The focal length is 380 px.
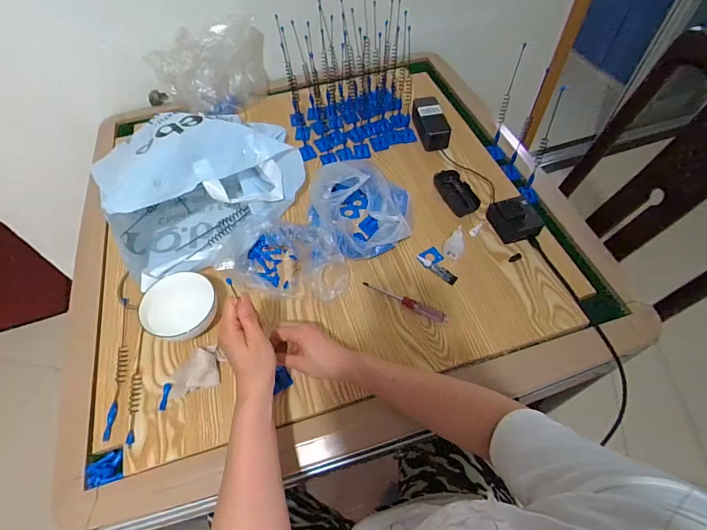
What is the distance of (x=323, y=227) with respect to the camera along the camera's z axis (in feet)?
2.196

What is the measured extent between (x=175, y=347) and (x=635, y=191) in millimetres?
969

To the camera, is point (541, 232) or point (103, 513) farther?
point (541, 232)

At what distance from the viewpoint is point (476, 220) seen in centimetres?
71.8

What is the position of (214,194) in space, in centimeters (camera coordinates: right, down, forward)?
(-24.4, -12.3, 66.7)

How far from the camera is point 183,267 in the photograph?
25.97 inches

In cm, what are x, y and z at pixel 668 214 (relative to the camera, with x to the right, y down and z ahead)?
(56.2, -9.1, 68.0)

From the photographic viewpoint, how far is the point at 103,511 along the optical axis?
50.0cm

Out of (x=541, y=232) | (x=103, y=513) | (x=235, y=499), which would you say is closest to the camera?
(x=235, y=499)

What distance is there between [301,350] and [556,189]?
87.6cm

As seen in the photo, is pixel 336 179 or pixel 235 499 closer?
pixel 235 499

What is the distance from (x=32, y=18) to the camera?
979mm

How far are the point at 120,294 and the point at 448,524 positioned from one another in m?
0.617

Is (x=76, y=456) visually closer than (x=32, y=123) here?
Yes

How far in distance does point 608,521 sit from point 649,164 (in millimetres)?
811

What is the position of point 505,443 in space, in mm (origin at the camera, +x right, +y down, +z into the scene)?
(162, 191, 407)

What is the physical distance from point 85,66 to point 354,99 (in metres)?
0.817

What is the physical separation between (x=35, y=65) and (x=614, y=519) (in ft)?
4.821

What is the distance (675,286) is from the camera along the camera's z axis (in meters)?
0.702

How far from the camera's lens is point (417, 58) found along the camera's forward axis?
104.5 centimetres

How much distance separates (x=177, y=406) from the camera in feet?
1.823

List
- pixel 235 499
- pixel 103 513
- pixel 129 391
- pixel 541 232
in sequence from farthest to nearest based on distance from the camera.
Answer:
pixel 541 232 → pixel 129 391 → pixel 103 513 → pixel 235 499

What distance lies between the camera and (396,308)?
62.5 centimetres
